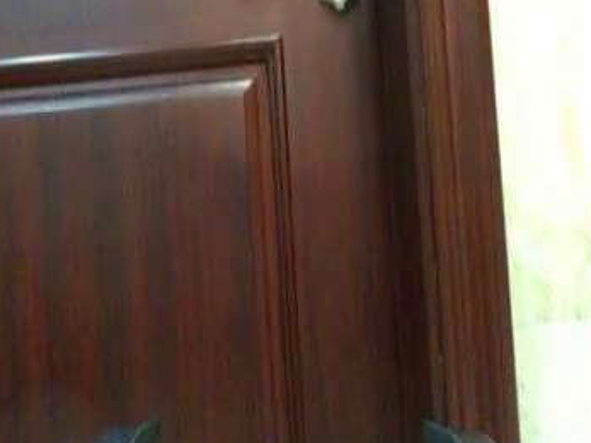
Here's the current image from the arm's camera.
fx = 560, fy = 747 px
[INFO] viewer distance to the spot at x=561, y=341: 57 cm
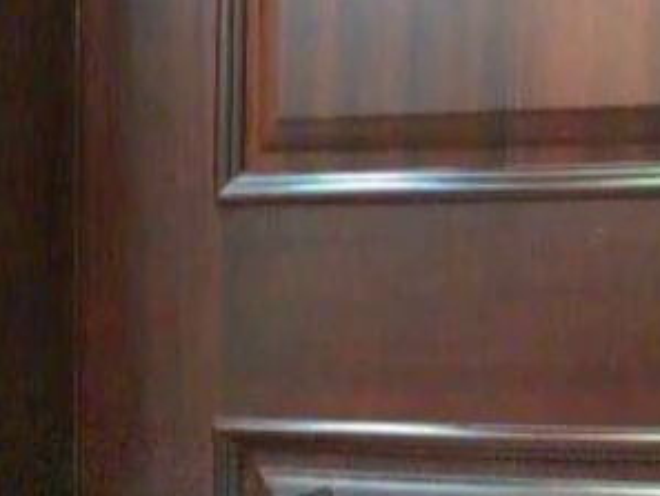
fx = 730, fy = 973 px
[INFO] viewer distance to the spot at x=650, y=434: 47 cm
